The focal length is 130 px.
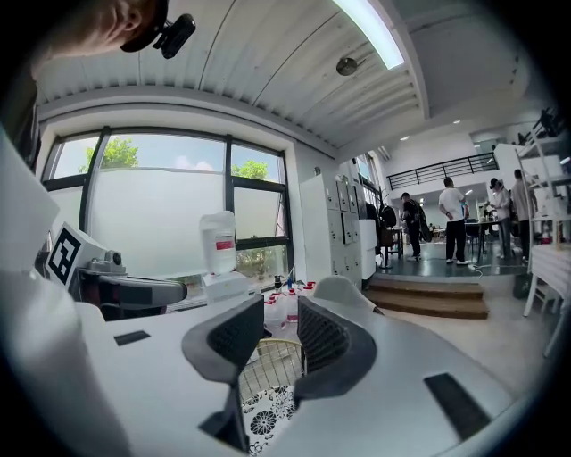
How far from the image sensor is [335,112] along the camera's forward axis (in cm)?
154.1

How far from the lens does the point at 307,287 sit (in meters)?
1.547

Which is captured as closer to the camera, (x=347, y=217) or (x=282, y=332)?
(x=282, y=332)

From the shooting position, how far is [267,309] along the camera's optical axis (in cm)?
122.6

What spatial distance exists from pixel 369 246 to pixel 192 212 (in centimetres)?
258.9

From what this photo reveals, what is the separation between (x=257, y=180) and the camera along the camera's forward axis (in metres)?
1.796

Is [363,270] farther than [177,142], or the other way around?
[363,270]

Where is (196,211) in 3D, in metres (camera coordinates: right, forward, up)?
(-0.977, 1.387, 0.243)

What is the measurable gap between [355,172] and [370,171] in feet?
6.791

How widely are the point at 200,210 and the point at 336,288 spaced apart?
1.581 meters

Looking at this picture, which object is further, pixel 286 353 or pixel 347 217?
pixel 347 217

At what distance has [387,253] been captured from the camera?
8.165ft

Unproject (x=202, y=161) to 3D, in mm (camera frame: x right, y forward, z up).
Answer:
(-982, 1422, 883)

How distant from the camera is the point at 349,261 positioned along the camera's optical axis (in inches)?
68.14

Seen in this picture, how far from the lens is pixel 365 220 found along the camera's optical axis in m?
1.968

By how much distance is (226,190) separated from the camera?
60.53 inches

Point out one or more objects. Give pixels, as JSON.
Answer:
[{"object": "cushion", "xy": [267, 422]}]

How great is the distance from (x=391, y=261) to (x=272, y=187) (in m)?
3.067
